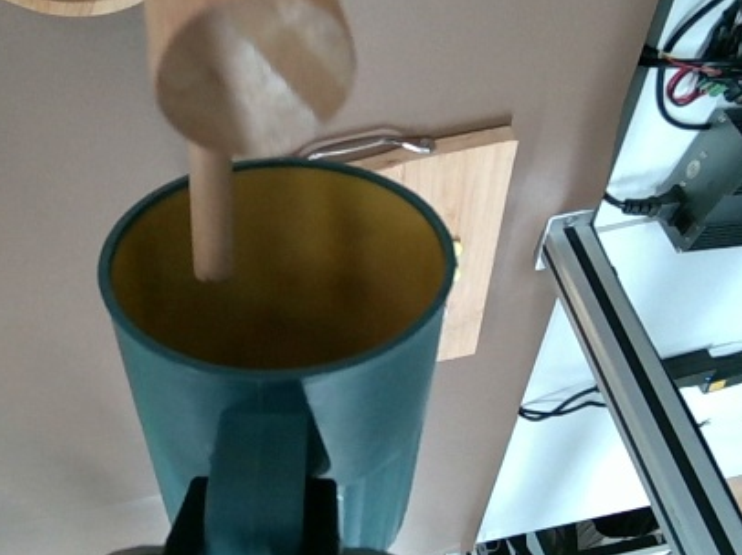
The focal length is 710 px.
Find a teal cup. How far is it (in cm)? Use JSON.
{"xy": [282, 375], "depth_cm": 13.5}
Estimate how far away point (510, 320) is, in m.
0.758
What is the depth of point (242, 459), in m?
0.131
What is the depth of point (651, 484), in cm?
49.7
